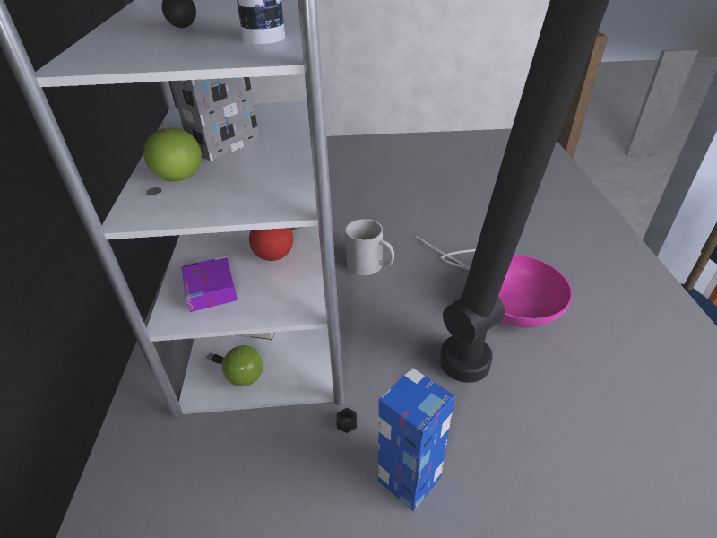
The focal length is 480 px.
- distance camera the box at pixel [413, 437]
Use m. Roughly is fine.
- 0.57 metres.
- What distance separates the mug at pixel [366, 250] from the camera in m? Roughly is fine.
- 1.04 metres.
- From the nut at pixel [349, 425], how far is point [237, 321] in m? Roughly is fine.
- 0.25 metres.
- What distance is there between the box at pixel [413, 437] and the mug at pixel [366, 250] in m? Roughly is fine.
- 0.53 metres.
